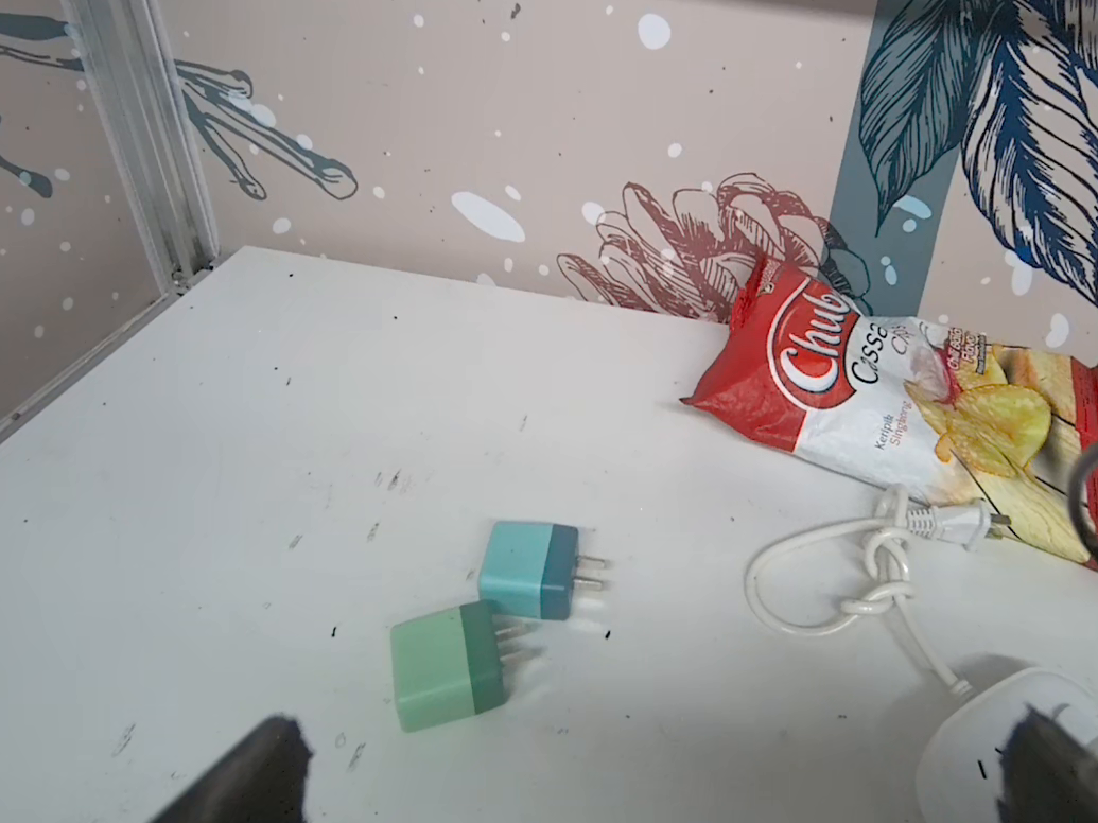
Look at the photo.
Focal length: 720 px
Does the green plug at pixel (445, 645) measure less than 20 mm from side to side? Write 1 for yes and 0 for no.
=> 0
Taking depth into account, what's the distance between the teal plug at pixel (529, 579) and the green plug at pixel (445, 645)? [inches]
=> 1.9 in or so.
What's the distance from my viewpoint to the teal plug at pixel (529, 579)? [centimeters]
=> 35.4 cm from the camera.
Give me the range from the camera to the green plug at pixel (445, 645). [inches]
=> Looks like 12.7 in.
